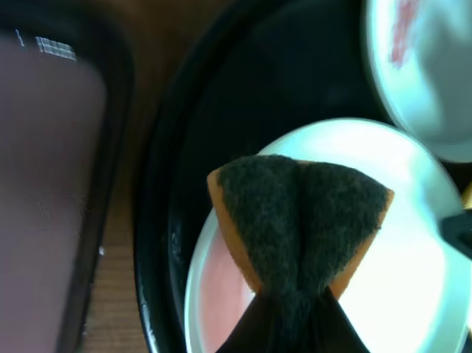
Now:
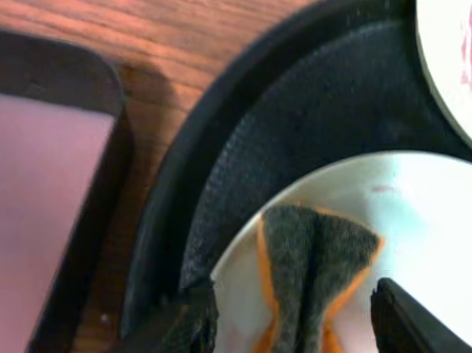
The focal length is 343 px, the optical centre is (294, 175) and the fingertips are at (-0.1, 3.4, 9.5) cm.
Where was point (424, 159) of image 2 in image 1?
[361, 126]
